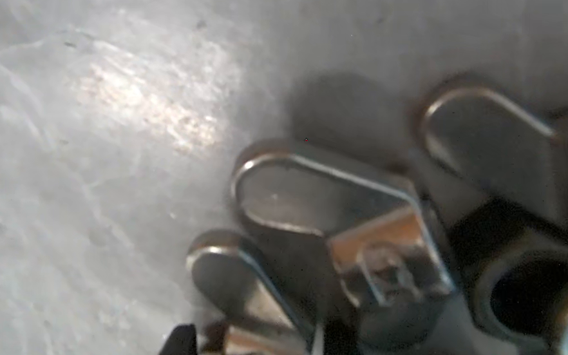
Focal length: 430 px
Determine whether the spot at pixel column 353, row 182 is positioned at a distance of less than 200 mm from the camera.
yes

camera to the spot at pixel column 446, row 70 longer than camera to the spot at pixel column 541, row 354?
no

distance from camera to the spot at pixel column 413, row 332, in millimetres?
92 mm

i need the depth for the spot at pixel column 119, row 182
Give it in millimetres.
91 mm

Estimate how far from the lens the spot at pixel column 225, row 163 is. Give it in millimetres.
86 mm

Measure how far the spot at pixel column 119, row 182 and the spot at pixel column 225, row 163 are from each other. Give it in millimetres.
24 mm

